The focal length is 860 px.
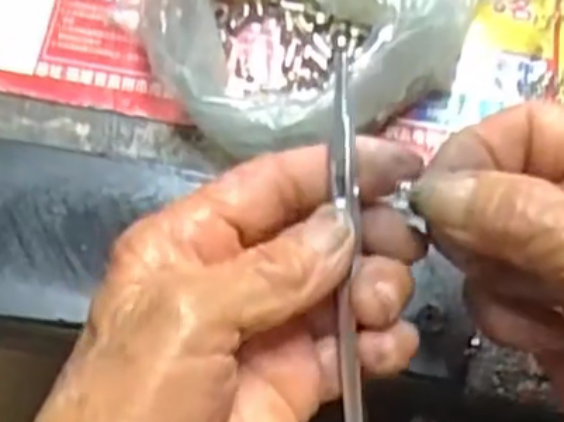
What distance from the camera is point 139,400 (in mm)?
185

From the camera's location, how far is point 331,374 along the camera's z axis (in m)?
0.24

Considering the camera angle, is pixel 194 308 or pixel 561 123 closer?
pixel 194 308

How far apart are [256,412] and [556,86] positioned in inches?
7.47

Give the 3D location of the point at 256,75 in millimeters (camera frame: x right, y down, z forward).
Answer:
(-9, -50, 323)

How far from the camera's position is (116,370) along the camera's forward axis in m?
0.19

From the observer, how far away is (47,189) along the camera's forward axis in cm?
29.0

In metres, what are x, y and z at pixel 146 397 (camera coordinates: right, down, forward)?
(-0.029, 0.040, 0.185)

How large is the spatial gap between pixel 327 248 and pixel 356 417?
48mm

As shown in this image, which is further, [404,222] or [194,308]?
[404,222]

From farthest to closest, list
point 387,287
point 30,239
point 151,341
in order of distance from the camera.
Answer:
point 30,239, point 387,287, point 151,341

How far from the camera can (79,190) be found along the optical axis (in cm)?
29.1

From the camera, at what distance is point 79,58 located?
1.068 ft

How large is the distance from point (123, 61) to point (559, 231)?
18.8 centimetres

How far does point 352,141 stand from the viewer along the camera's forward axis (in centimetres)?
23.1

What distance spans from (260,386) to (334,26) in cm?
15.8

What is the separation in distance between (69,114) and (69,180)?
35mm

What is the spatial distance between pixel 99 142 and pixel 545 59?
0.566 feet

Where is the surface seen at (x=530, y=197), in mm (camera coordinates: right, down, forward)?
(59, -3, 201)

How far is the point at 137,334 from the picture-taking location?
0.626 ft

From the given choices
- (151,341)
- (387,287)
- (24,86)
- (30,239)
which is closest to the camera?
(151,341)

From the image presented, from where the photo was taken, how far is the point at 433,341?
280mm

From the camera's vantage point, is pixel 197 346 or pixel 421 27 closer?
pixel 197 346
